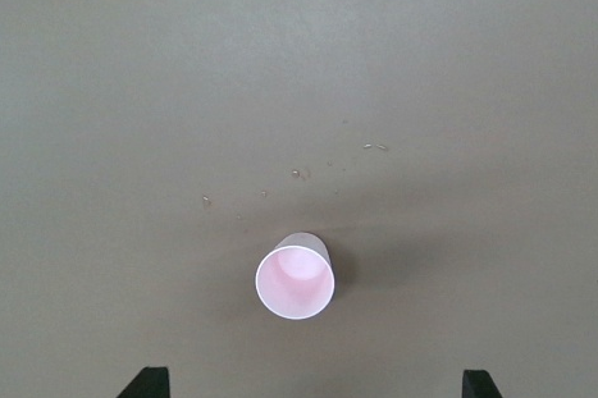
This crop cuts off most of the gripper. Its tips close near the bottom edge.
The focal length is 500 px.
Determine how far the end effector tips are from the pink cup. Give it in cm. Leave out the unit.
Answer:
39.8
